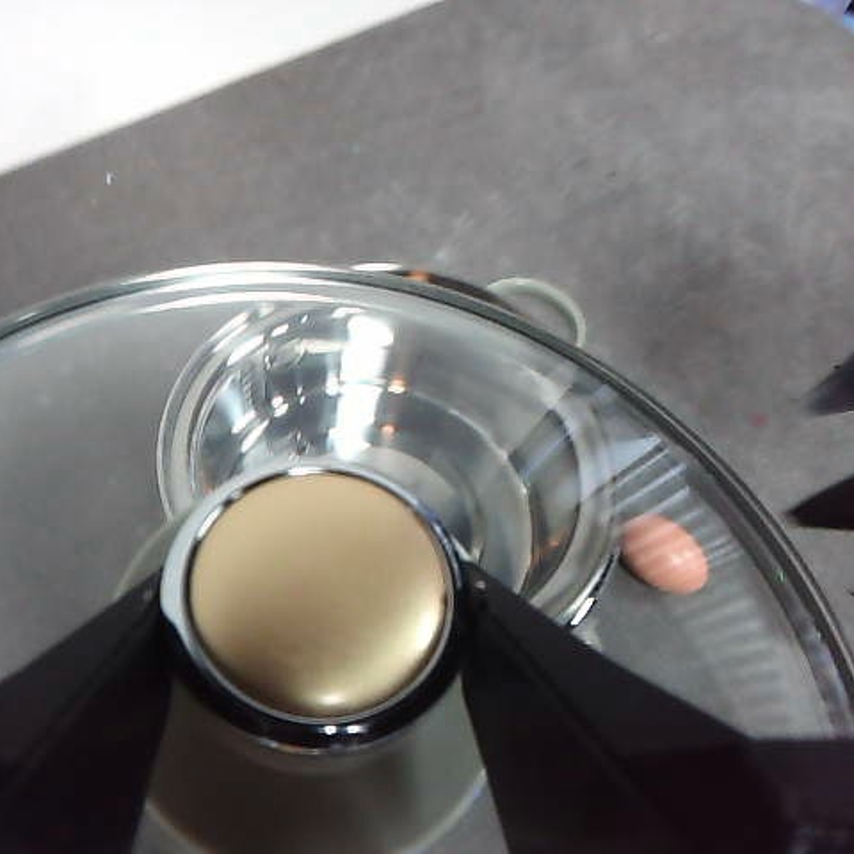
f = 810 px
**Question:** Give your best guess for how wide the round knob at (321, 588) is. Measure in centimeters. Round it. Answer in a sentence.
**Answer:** The real width of the round knob at (321, 588) is roughly 3 cm.

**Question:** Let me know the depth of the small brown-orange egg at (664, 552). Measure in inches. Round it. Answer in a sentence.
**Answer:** From the viewpoint of this photo, the small brown-orange egg at (664, 552) is 20 in away.

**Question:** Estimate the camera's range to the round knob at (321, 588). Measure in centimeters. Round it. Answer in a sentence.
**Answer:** Seen from the camera, the round knob at (321, 588) lies at a depth of 10 cm.

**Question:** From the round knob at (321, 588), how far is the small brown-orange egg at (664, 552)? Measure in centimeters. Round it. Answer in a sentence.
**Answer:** The distance separating the round knob at (321, 588) and the small brown-orange egg at (664, 552) is roughly 45 cm.

